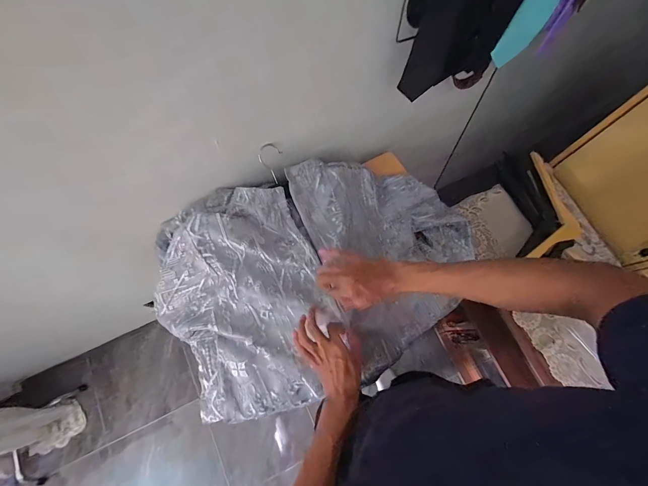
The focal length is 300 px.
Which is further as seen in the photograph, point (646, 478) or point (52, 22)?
point (52, 22)

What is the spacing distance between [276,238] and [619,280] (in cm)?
52.0

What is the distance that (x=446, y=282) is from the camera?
448 millimetres

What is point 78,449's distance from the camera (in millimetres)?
1246

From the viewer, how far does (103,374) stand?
1.301 m

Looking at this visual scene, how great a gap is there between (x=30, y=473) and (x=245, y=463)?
2.843ft

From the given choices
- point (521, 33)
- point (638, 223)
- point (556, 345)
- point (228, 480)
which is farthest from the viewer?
point (228, 480)

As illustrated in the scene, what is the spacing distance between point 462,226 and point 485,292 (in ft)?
1.143

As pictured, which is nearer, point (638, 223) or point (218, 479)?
point (638, 223)

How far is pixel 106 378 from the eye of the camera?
1301 millimetres

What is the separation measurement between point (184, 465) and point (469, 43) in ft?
5.525

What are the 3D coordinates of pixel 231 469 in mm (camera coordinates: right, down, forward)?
(-381, 929, 1242)

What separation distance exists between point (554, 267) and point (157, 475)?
1.582 m

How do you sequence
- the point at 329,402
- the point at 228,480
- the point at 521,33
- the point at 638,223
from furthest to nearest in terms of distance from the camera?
the point at 228,480 > the point at 638,223 > the point at 521,33 > the point at 329,402

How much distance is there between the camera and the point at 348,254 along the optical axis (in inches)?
20.98

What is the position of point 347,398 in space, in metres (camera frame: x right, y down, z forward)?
(0.037, 0.242, 0.471)

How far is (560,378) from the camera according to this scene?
2.391 ft

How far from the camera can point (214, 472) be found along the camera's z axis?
4.057 feet

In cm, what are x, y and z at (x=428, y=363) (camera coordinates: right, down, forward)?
(44.0, 50.8, 127.4)

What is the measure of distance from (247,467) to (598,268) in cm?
142.1

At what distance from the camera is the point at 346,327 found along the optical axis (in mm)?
548

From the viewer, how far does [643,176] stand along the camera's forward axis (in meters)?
0.860

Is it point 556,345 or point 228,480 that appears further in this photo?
point 228,480
